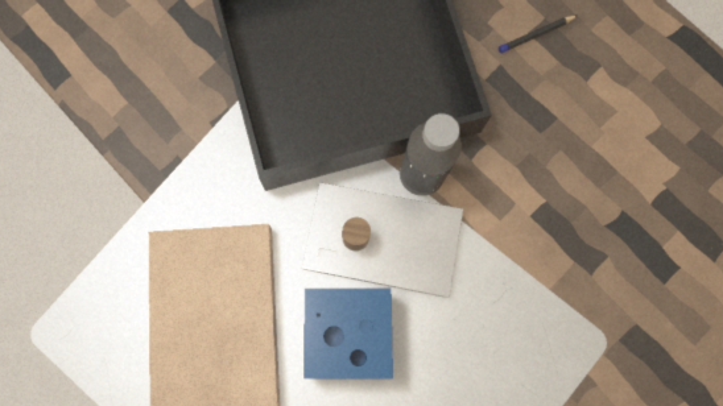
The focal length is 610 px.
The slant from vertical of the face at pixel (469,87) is 2 deg.
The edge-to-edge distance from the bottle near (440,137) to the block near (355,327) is 4.4 inches.
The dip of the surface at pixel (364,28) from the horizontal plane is 0 deg.
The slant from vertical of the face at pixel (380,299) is 90 deg.
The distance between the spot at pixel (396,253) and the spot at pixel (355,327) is 4.0 inches.
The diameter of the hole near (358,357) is 0.6 inches.
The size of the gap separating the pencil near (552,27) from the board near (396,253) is 7.3 inches.
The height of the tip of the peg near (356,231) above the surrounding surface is 1.4 inches.
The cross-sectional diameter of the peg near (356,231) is 1.1 inches.
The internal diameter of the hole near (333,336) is 0.8 inches.
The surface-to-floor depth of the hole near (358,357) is 1.0 inches.
